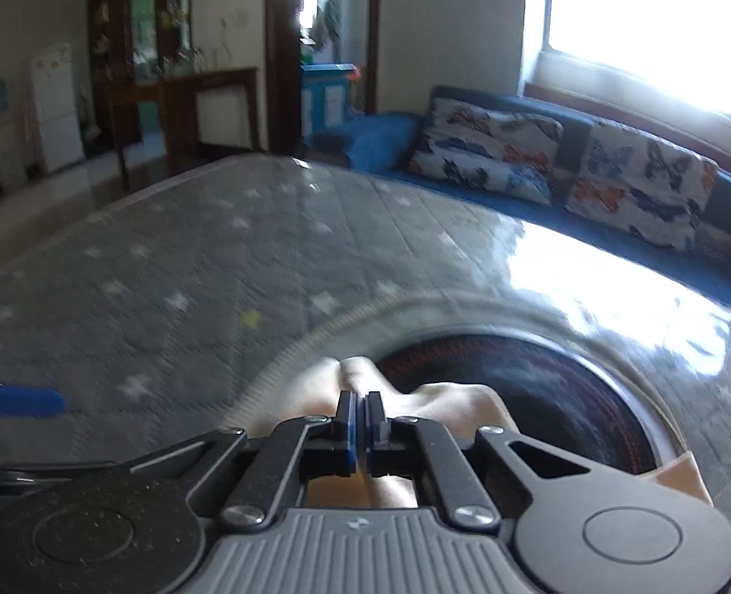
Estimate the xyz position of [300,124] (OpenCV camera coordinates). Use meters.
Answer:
(-0.476, -1.282, 2.681)

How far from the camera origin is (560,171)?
152.3cm

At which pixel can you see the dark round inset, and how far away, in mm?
(542, 395), 253 mm

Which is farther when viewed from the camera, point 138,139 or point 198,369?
point 138,139

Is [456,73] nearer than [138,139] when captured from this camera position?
Yes

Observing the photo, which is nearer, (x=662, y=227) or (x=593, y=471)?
(x=593, y=471)

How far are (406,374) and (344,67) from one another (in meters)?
3.563

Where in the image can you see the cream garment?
[442, 405]

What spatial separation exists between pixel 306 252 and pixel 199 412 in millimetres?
210

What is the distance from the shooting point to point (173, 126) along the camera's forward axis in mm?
2159

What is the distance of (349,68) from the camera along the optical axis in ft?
10.374

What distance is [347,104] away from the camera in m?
3.413

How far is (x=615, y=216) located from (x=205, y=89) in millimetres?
2427

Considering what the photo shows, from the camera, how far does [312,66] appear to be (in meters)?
2.939

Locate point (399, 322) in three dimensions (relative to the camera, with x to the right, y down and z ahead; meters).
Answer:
(0.028, 0.021, 0.313)

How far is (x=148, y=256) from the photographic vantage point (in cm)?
38.6

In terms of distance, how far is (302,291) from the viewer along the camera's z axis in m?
0.340

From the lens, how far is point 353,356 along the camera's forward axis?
0.921ft

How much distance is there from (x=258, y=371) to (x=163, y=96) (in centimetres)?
231.1
